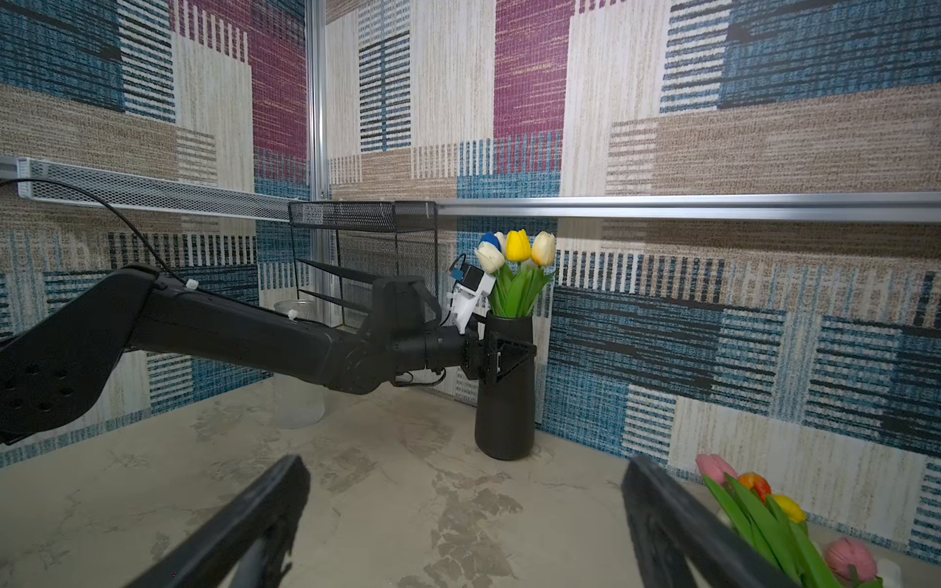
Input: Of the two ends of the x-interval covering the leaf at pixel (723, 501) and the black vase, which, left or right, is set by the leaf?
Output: Right.
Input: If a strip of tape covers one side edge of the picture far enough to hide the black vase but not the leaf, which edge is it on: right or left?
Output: Left.
